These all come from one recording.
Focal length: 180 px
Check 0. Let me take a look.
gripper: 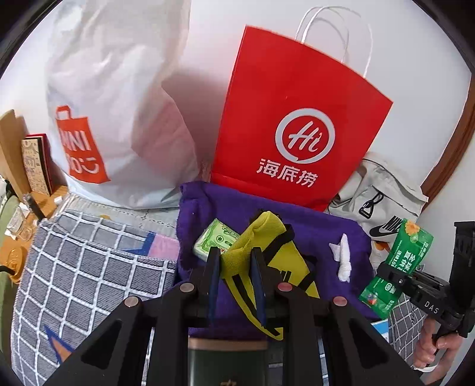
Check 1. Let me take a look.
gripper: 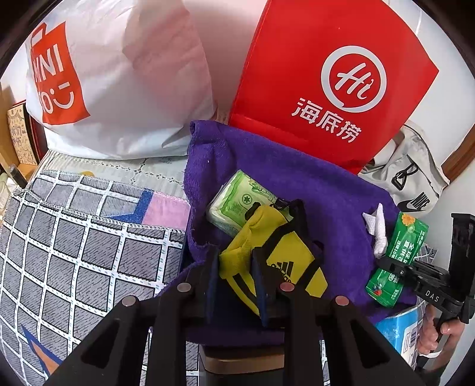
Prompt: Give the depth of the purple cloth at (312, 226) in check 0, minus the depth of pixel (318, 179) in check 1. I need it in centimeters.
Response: 8.0 cm.

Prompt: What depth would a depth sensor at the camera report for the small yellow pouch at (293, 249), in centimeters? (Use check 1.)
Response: 14.6 cm.

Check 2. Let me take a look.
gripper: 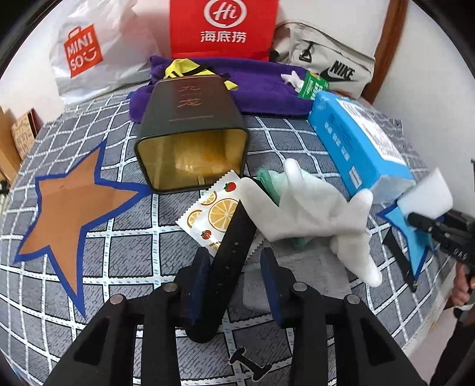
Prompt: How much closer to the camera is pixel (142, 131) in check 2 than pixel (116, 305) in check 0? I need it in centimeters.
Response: 6.0 cm.

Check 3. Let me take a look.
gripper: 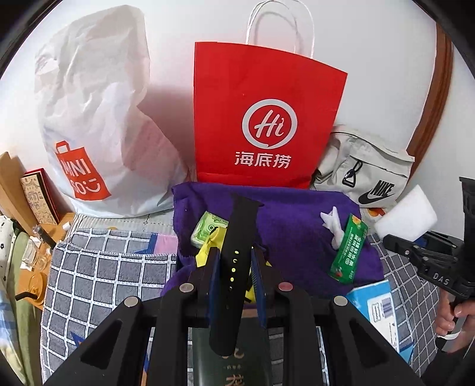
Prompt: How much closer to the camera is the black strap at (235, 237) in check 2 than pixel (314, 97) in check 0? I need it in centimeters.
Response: 5.4 cm.

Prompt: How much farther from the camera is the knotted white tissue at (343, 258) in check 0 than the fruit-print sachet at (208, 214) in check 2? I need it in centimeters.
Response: 12.5 cm.

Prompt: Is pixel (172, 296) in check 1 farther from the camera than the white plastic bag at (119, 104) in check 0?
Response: No.

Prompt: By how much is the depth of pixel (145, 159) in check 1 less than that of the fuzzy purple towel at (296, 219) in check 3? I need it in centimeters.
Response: 14.3 cm.

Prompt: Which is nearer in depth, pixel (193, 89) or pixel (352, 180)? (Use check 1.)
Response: Pixel (193, 89).

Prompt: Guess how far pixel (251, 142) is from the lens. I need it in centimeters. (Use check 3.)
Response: 27.3 cm.

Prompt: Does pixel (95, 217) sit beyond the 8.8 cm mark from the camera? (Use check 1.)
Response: Yes.

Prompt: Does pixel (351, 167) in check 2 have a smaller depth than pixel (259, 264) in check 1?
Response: No.

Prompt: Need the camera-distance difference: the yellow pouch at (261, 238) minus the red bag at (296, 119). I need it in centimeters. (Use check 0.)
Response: -7.5 cm.

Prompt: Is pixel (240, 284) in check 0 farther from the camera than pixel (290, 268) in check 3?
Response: No.

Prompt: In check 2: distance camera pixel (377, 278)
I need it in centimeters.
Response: 10.9 cm.

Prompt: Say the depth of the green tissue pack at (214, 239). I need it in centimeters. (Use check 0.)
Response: 22.8 cm.

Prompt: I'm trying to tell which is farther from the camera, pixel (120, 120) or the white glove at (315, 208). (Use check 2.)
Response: Pixel (120, 120).

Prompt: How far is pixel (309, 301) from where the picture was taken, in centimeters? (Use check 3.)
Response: 6.7 cm.

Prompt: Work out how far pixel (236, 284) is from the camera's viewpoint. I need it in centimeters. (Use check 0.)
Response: 11.1 cm.

